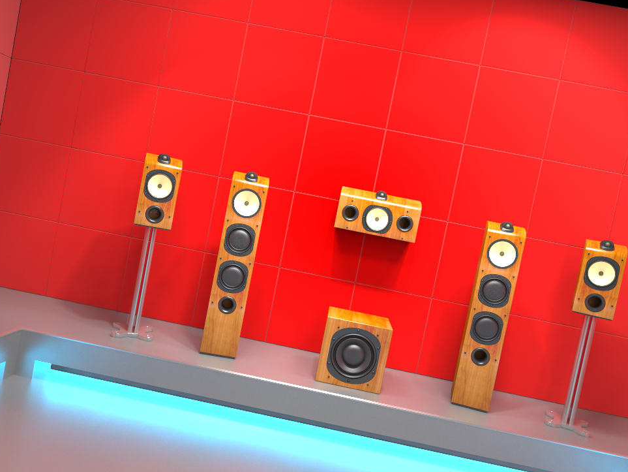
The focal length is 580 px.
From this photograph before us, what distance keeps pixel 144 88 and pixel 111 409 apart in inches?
80.0

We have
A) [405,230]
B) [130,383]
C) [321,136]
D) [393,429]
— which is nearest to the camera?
[393,429]

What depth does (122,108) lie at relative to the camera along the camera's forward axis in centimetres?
377

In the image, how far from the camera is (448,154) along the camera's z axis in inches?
144

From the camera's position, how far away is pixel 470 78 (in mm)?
3641

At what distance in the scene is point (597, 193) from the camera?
3.63m

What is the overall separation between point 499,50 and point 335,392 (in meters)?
2.32

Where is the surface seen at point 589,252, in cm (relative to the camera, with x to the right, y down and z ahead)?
(149, 9, 313)

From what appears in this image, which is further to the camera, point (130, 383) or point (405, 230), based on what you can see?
point (405, 230)

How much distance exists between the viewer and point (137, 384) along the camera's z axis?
3.23 m

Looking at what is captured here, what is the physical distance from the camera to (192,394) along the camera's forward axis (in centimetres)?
321

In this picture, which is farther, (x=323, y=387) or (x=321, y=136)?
(x=321, y=136)

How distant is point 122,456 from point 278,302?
1.54m

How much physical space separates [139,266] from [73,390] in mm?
735

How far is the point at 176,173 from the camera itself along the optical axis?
10.6 ft

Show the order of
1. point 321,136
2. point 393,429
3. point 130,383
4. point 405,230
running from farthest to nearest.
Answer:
point 321,136 → point 405,230 → point 130,383 → point 393,429

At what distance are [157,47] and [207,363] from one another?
6.76ft

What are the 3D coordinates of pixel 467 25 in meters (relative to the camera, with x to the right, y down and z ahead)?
(0.97, -1.32, 3.63)

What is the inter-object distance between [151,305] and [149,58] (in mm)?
1611

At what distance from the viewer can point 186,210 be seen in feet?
12.4

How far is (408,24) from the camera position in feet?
12.0

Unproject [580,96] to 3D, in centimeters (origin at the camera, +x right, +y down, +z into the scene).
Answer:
(166, -87, 361)

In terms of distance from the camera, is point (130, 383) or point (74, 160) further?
point (74, 160)
